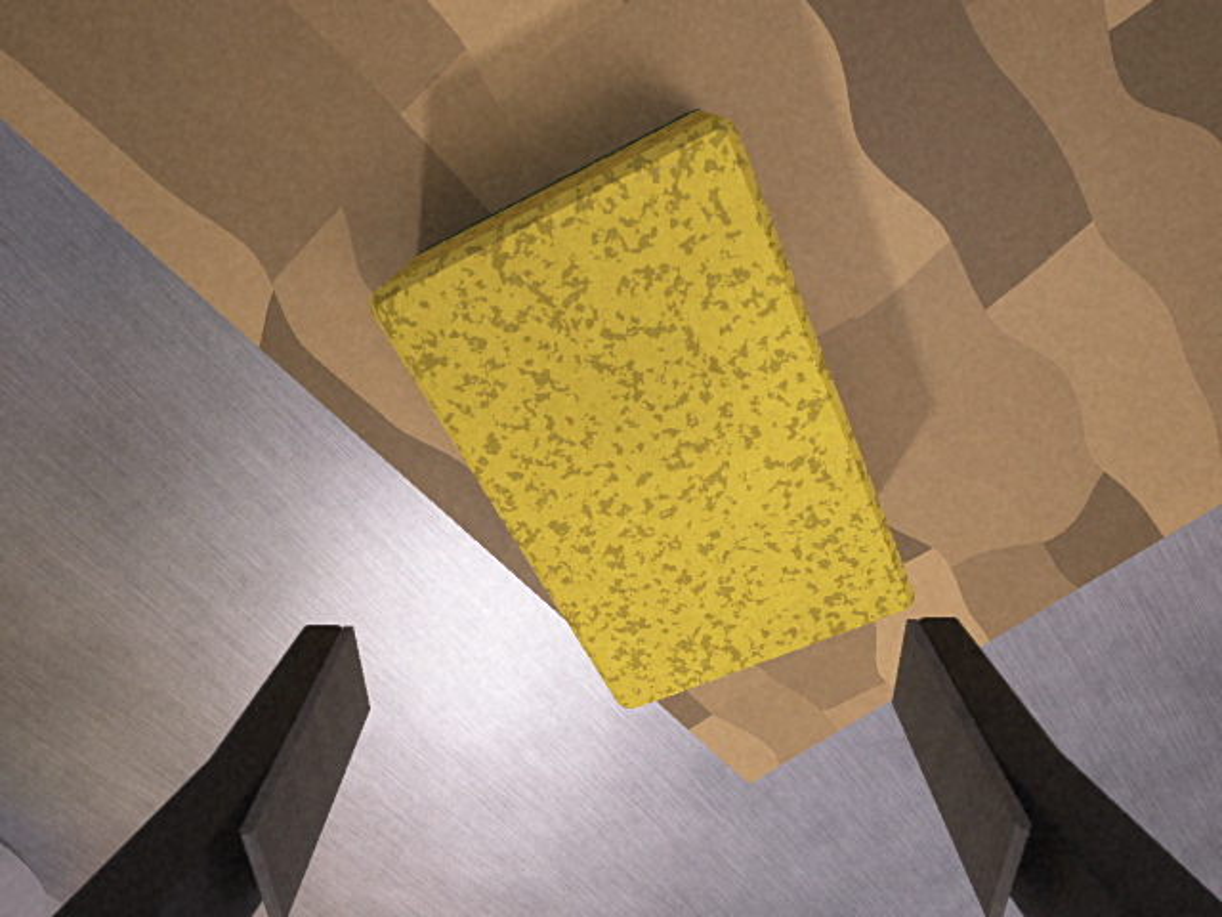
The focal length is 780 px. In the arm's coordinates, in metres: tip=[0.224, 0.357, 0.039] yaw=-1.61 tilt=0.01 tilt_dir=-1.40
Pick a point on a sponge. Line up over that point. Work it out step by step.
Sponge: pixel (652, 413)
Where the gripper would land: (623, 451)
Error right in the image ≈ 0.006 m
Error up in the image ≈ 0.008 m
Image right, in the arm's axes = (cos(yaw), sin(yaw)) = (cos(-1.61), sin(-1.61)) = (-0.039, -0.999)
Image up, in the arm's axes = (-sin(yaw), cos(yaw)) = (0.999, -0.039)
Move = error right × image right + error up × image up = 0.006 × (-0.039, -0.999) + 0.008 × (0.999, -0.039) = (0.008, -0.006) m
Goal = tip + move = (0.224, 0.357) + (0.008, -0.006) = (0.232, 0.351) m
Distance to move = √(0.008² + (-0.006)²) = 0.010 m
Lined up before moving (within 0.02 m)? 0.010 < 0.02, so yes
